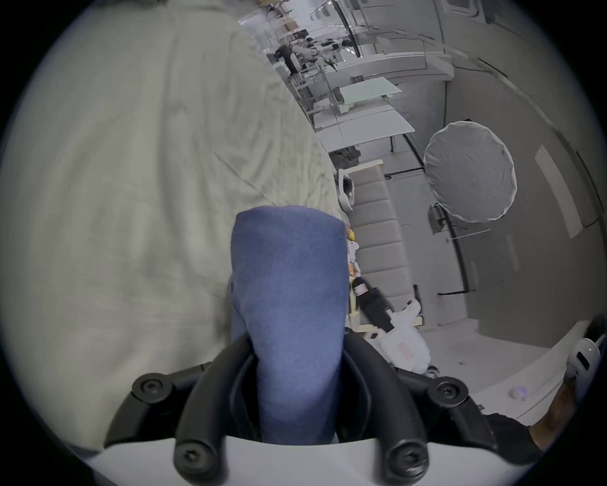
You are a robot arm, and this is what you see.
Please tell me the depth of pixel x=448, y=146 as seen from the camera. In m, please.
approx. 0.932 m
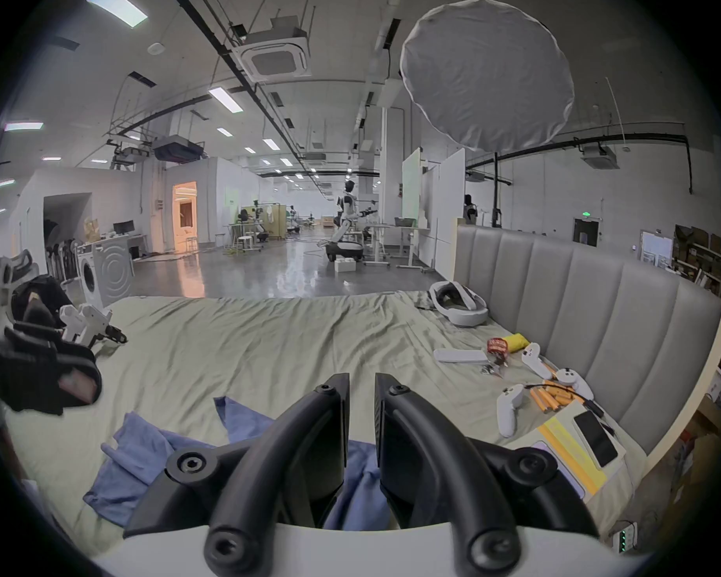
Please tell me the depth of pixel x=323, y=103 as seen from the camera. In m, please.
approx. 5.128 m
